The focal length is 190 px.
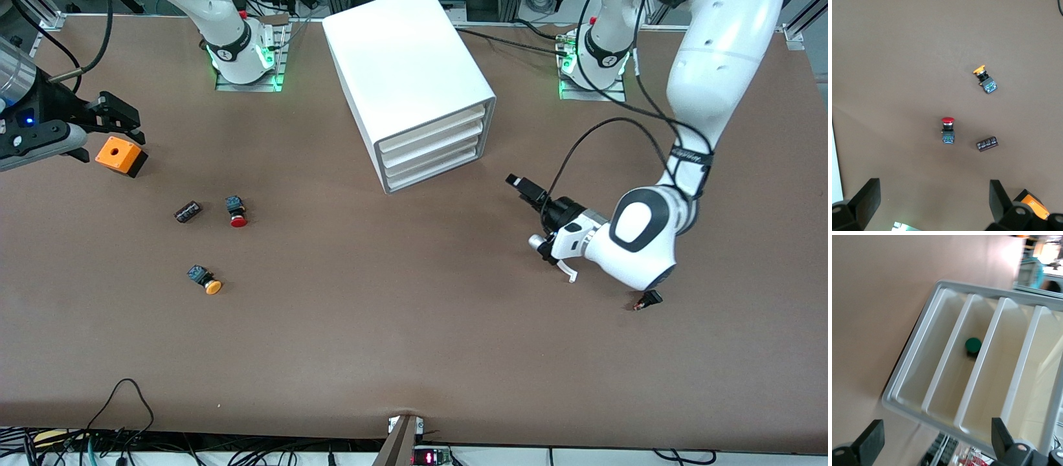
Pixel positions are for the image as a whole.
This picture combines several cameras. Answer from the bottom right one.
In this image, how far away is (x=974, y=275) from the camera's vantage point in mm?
616

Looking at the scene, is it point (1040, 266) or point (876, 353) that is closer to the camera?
point (876, 353)

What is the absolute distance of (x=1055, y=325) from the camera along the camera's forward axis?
35.2 centimetres

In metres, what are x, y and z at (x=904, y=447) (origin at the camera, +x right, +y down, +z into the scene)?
(-0.124, 0.278, 0.534)

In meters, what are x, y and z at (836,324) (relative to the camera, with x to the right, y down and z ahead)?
(-0.139, -0.032, 0.234)

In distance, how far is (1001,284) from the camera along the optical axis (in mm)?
1049

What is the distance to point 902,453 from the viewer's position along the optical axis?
535 millimetres

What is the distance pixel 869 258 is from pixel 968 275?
37.8cm

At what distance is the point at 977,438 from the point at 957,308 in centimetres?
28.7

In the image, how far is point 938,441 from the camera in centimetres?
79.5

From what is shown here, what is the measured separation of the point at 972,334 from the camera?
1.509ft

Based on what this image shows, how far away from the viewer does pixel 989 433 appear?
0.39 metres

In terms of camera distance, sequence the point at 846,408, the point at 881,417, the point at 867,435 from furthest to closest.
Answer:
the point at 881,417
the point at 846,408
the point at 867,435

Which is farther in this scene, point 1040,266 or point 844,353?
point 1040,266

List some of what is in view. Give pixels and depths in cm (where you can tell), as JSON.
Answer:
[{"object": "drawer fronts", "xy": [987, 375]}, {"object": "green button", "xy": [973, 345], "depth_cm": 44.6}]

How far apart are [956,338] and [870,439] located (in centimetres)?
25.8

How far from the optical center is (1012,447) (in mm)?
105

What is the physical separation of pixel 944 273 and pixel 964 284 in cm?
7.8
